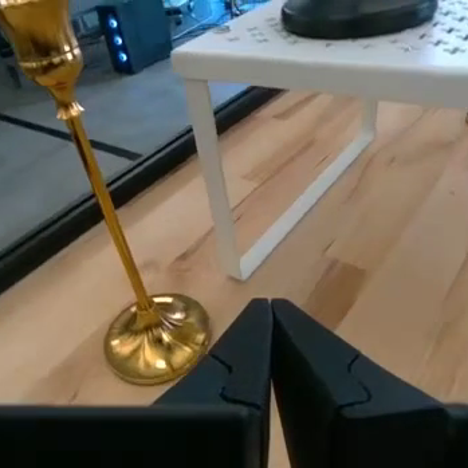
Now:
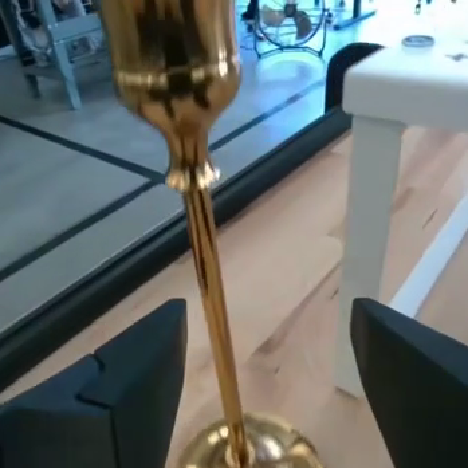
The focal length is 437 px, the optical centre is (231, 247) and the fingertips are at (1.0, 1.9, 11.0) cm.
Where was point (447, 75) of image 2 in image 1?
[226, 51]
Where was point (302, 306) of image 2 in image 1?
[212, 229]
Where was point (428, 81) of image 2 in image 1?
[216, 55]
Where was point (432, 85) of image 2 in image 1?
[219, 57]
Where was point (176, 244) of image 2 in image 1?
[121, 194]
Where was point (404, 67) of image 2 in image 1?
[204, 47]
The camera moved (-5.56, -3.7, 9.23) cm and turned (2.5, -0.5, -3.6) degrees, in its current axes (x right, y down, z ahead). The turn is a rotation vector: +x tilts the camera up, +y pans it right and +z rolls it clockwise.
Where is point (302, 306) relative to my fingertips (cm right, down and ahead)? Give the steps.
In image 1: (212, 229)
Lens distortion: small
With the camera's turn undone = (212, 229) rotated by (-2.5, 0.5, 3.6) degrees = (216, 247)
Disparity in x = 216 - 302 = -86 px
Pixels from centre = 216 - 231 = -15 px
Depth = (focal length × move right - pixels from centre × move ahead) / disparity = (437 × (-5.56) - (-15) × 9.23) / (-86) = (-2429.72 - (-138.45)) / (-86) = -2291.27 / (-86) = 26.6 cm
Right of the camera = (x - centre x) × depth / focal length = (302 - 231) × 26.6 / 437 = 4.3 cm
Down from the camera = (y - centre y) × depth / focal length = (306 - 247) × 26.6 / 437 = 3.6 cm
From the fingertips = (right, down, depth) - fingertips = (4.3, 3.6, 26.6) - (1.0, 1.9, 11.0) = (3.3, 1.7, 15.6) cm
Between the fingers? no
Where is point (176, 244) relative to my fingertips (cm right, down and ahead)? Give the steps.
In image 1: (121, 194)
Lens distortion: small
With the camera's turn undone = (121, 194) rotated by (-2.5, 0.5, 3.6) degrees = (128, 207)
Disparity in x = 128 - 176 = -48 px
Pixels from centre = 128 - 231 = -103 px
Depth = (focal length × move right - pixels from centre × move ahead) / disparity = (437 × (-5.56) - (-103) × 9.23) / (-48) = (-2429.72 - (-950.69)) / (-48) = -1479.03 / (-48) = 30.8 cm
Right of the camera = (x - centre x) × depth / focal length = (176 - 231) × 30.8 / 437 = -3.9 cm
Down from the camera = (y - centre y) × depth / focal length = (244 - 247) × 30.8 / 437 = -0.2 cm
From the fingertips = (right, down, depth) - fingertips = (-3.9, -0.2, 30.8) - (1.0, 1.9, 11.0) = (-4.9, -2.1, 19.8) cm
Between the fingers? no
